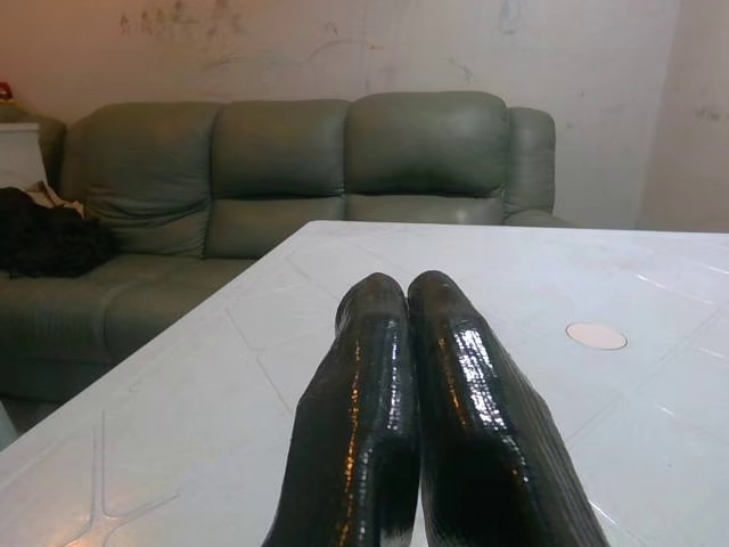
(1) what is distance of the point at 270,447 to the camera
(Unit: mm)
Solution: 276
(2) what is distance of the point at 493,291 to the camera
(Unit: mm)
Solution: 511
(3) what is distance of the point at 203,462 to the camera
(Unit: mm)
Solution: 265
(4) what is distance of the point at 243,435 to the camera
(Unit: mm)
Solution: 286
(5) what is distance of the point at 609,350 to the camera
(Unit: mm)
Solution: 386
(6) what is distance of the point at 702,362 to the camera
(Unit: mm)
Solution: 365
